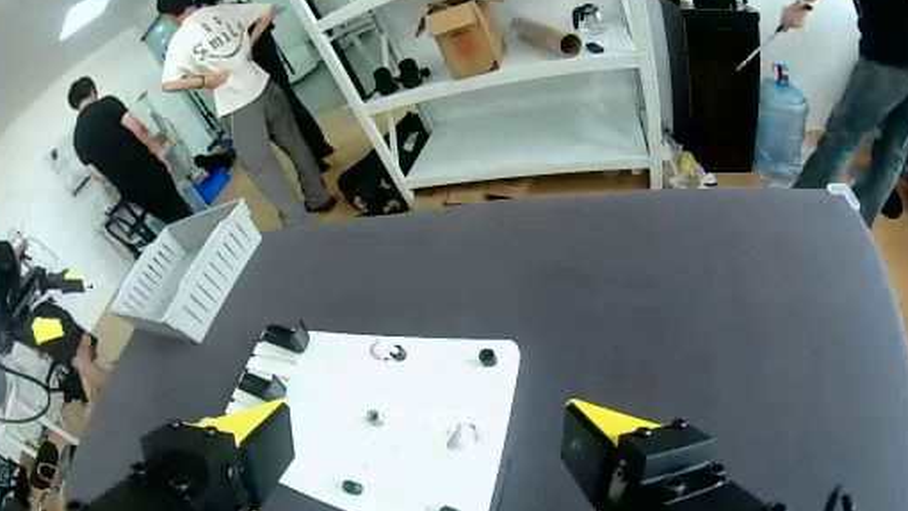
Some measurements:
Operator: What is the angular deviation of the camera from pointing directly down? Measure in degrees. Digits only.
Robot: 49
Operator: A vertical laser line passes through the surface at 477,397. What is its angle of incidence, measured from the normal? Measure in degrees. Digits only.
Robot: 1
